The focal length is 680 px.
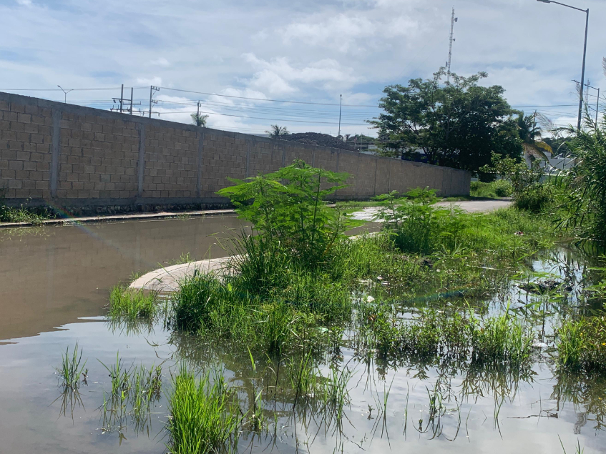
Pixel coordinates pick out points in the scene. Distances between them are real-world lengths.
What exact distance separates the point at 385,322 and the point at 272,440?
2.32m

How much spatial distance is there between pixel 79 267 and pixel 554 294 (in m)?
5.95

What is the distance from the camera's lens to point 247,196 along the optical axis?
7.79m

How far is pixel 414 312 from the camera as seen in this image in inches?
262

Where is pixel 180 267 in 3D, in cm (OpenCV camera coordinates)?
(-159, 52, 877)

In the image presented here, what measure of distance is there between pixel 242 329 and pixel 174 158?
17257 millimetres

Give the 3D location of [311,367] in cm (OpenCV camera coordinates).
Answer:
(6, 99, 479)

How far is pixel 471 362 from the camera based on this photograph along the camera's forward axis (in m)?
5.19

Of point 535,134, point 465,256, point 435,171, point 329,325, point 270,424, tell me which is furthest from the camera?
point 435,171

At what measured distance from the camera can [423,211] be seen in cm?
1131

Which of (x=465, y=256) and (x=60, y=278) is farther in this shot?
(x=465, y=256)

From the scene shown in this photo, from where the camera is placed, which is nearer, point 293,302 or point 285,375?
point 285,375

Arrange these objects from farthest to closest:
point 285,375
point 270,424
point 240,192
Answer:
point 240,192
point 285,375
point 270,424

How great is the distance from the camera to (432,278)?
28.5ft

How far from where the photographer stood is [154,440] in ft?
11.3

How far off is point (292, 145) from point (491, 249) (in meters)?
19.3

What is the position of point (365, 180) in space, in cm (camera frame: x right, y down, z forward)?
(352, -262, 3874)

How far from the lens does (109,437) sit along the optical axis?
346 cm

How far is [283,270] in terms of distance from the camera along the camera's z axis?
279 inches

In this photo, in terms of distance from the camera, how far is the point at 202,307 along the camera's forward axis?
19.6ft

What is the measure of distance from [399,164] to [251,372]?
39.4 meters

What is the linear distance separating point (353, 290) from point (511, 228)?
31.2 feet

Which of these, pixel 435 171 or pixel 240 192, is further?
pixel 435 171
